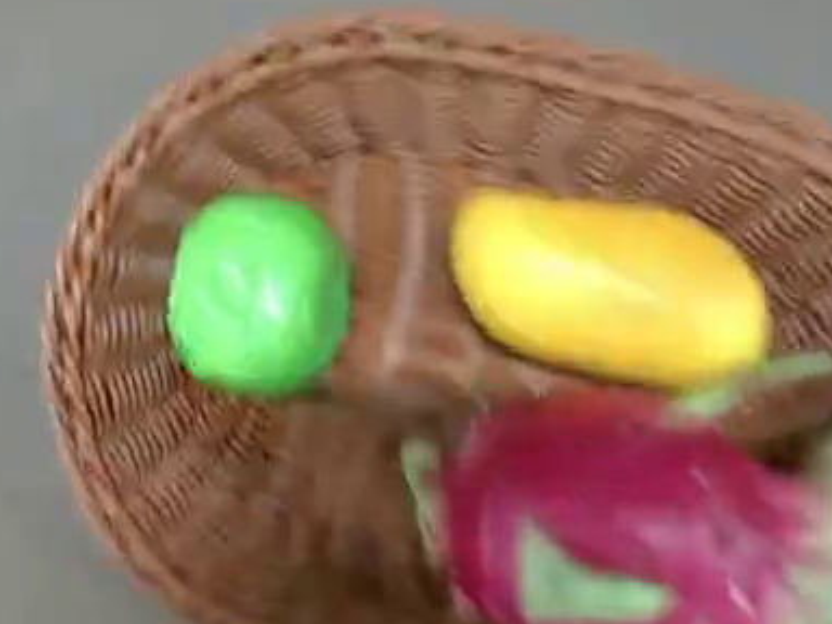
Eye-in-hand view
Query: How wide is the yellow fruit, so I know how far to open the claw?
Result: 2.4 inches
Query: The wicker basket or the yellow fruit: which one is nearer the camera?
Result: the yellow fruit
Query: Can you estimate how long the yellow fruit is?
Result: 4.5 inches
